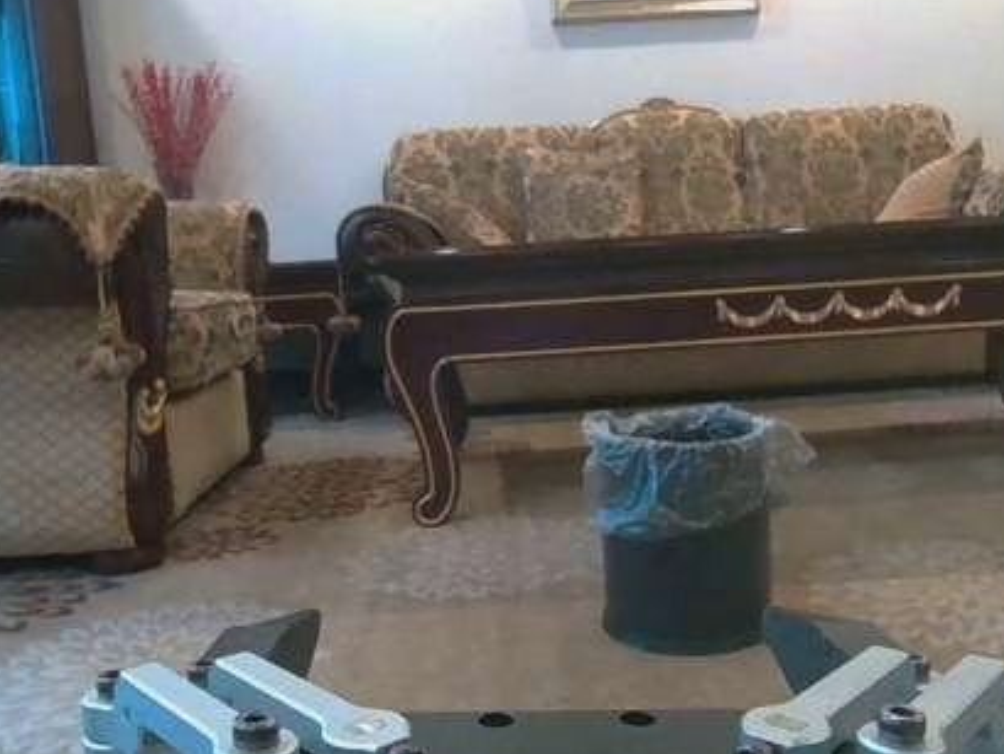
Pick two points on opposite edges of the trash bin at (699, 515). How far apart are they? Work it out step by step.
Physical size ~ 33.4 cm
Edges: (695, 409), (705, 652)
Size in the image = sqrt((705 - 695)**2 + (652 - 409)**2) = 243 px
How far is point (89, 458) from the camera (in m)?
1.59
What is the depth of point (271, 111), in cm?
374.3
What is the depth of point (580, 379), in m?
2.93
